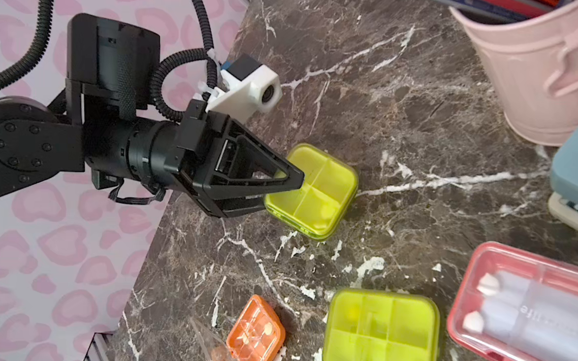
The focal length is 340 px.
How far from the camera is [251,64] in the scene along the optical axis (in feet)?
1.169

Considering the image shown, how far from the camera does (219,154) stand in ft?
0.978

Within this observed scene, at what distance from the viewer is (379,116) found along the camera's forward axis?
362mm

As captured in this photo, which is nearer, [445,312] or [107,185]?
[445,312]

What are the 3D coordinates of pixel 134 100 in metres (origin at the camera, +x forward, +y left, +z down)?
(0.323, 0.131, -0.061)

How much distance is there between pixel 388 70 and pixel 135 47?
9.57 inches

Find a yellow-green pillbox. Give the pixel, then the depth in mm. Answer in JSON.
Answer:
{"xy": [322, 197], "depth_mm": 309}

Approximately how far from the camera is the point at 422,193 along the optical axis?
289mm

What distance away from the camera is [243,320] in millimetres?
371

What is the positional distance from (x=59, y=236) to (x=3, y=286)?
109mm

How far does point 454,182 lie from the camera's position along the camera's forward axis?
0.271 meters

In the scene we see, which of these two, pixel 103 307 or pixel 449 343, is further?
pixel 103 307

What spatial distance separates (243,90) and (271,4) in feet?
1.231

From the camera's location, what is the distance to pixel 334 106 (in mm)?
422

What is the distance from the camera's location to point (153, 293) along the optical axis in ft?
1.914

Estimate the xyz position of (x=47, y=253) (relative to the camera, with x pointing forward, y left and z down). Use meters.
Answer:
(0.642, 0.424, 0.126)

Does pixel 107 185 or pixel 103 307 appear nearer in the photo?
pixel 107 185

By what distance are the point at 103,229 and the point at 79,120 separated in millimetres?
447
